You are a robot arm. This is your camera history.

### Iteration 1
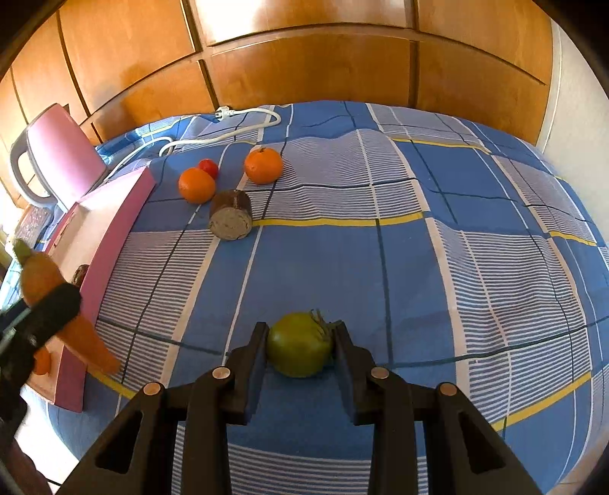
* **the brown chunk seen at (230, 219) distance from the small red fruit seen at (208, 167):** 10.2 cm
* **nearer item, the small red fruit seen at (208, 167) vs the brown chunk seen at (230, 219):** the brown chunk
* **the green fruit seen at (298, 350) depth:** 9.6 cm
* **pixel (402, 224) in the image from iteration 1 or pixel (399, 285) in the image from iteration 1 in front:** pixel (399, 285) in the image from iteration 1

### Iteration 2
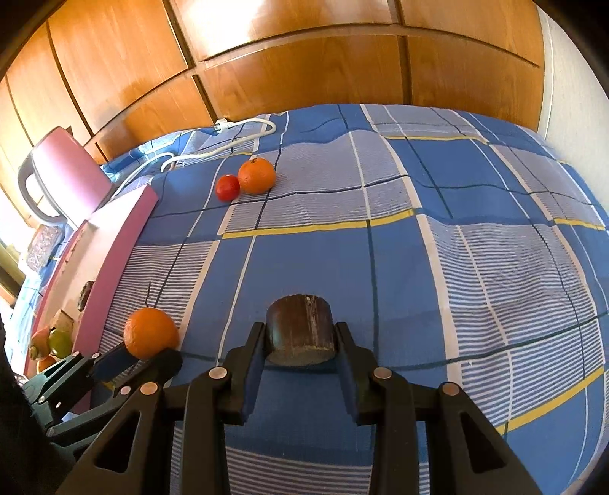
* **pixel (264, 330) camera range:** 11.0 cm

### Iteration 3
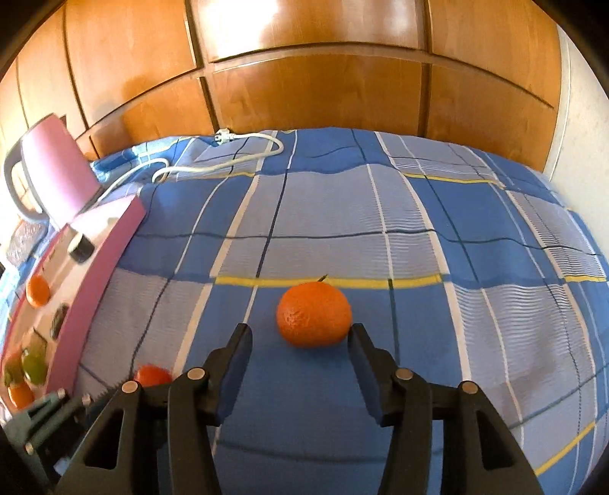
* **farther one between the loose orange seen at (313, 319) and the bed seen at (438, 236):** the bed
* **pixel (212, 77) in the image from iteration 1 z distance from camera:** 31.4 cm
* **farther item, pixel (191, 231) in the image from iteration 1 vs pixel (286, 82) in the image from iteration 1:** pixel (286, 82) in the image from iteration 1
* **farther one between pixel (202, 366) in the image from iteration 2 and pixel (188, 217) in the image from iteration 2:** pixel (188, 217) in the image from iteration 2
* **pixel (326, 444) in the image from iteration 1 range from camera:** 8.8 cm
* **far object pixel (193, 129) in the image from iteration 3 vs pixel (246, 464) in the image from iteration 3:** pixel (193, 129) in the image from iteration 3
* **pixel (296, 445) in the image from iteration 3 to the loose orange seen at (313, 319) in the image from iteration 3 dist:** 6.4 cm
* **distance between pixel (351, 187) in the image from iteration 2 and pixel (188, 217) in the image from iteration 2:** 17.2 cm
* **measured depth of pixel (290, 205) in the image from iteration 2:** 20.1 cm
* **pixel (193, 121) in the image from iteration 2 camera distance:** 38.8 cm
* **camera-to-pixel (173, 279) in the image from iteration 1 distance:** 16.2 cm
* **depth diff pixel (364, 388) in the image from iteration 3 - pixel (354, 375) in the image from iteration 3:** -2.7 cm
